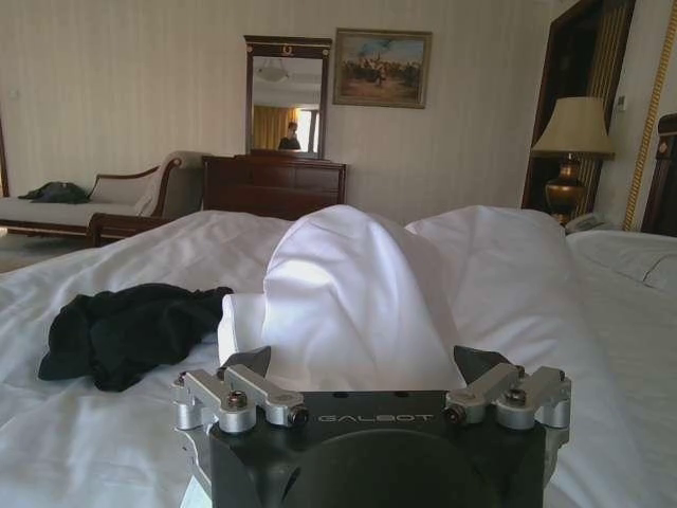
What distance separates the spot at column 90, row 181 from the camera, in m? 3.95 m.
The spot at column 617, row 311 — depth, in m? 1.05 m.
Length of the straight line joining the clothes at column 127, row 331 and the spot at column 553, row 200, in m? 2.49 m.
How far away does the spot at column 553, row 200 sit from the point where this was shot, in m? 2.45 m.
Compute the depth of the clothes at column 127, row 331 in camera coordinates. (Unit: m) 0.54 m.
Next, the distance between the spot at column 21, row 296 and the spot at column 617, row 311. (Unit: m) 1.32 m.
